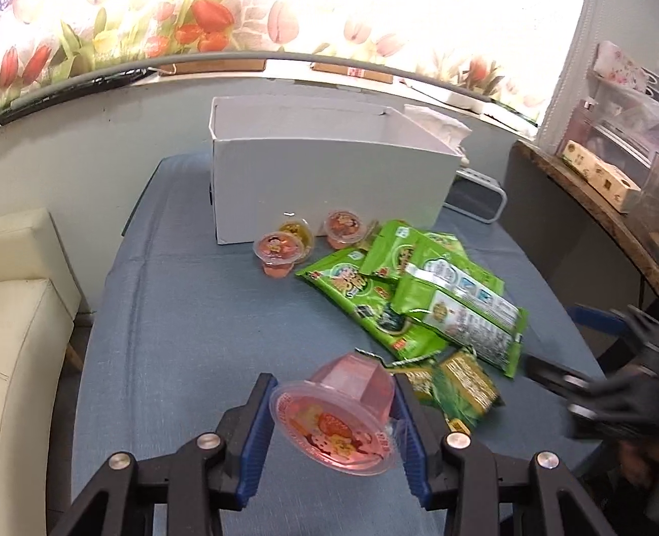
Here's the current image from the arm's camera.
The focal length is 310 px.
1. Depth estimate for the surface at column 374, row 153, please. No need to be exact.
Its depth is about 31 cm.
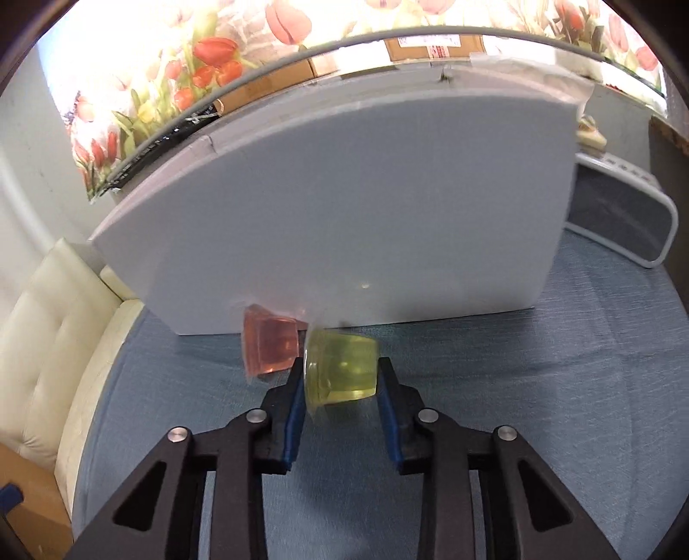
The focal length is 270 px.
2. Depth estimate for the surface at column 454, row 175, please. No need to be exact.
Its depth is about 8 cm.
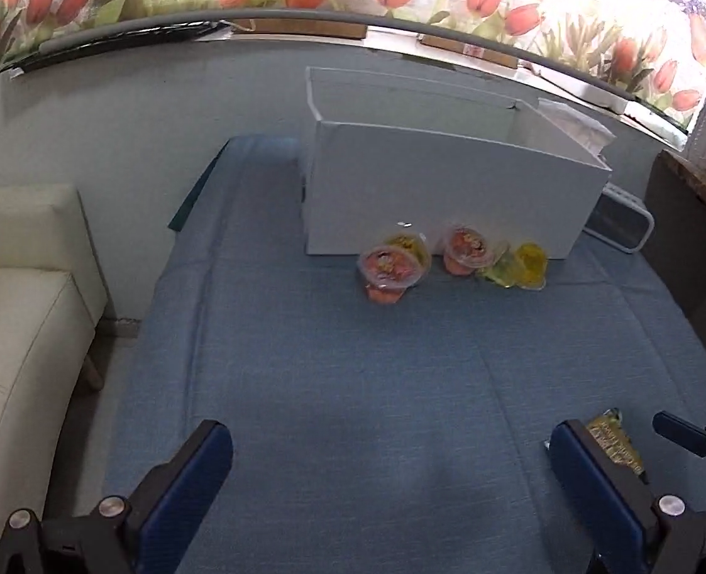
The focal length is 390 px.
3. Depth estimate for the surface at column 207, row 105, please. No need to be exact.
Its depth is about 57 cm.
